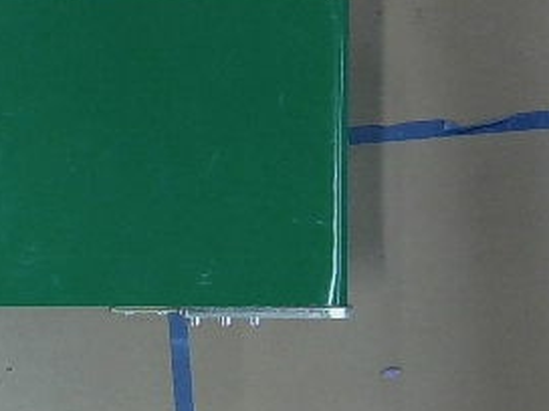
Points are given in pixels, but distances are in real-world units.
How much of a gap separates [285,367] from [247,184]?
0.126 meters

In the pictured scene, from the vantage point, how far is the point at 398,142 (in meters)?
0.525

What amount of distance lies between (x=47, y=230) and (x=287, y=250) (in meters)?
0.113

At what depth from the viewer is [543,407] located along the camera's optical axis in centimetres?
54.1

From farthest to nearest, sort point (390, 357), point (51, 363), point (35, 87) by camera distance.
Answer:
point (390, 357) > point (51, 363) > point (35, 87)

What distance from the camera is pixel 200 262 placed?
0.437 metres

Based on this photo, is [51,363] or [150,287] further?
[51,363]

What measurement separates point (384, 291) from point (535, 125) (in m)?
0.124

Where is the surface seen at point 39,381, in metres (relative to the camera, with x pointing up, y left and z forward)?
(-0.096, 0.127, 0.493)

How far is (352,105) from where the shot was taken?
0.520m

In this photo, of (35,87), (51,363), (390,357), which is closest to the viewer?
(35,87)

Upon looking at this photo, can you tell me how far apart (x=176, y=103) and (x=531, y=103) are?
0.213m

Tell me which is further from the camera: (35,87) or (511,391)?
(511,391)

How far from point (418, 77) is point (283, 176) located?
0.125m

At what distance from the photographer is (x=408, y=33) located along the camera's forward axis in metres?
0.525

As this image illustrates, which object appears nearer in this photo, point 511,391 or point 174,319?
point 174,319

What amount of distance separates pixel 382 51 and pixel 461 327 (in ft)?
0.521

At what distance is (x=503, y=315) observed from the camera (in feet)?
1.760

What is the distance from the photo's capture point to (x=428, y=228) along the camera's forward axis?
529 millimetres

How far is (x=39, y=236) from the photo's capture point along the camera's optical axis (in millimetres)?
425

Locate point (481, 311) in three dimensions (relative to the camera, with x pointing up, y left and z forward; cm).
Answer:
(-5.9, -11.3, 53.4)

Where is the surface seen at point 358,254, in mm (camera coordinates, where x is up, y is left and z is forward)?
(-27, -45, 522)

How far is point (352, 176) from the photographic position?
0.521 meters
